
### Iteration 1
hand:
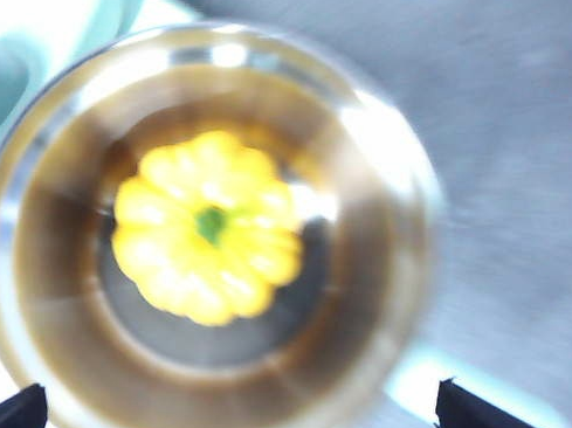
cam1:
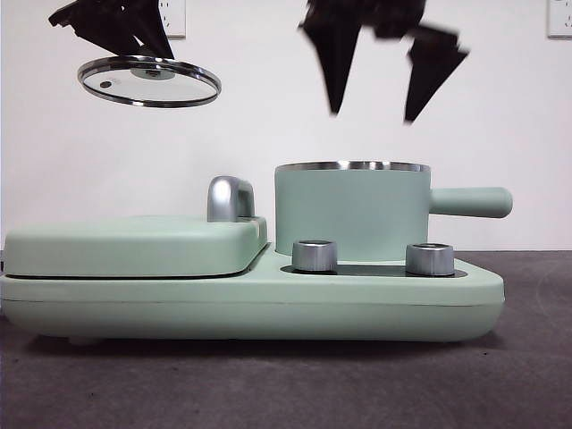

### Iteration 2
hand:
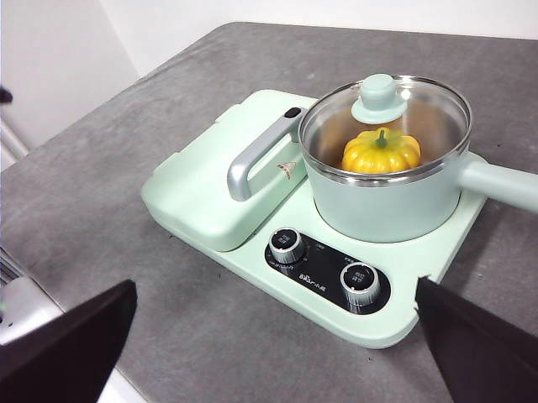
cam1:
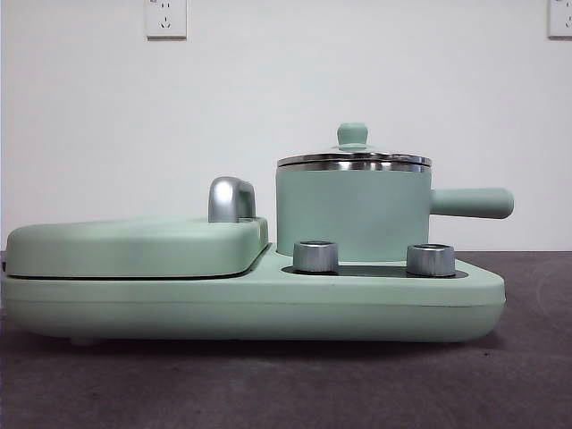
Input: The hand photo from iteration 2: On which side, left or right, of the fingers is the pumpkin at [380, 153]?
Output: right
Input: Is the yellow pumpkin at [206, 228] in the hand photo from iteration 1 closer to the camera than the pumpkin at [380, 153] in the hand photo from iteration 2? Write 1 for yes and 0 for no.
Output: 1
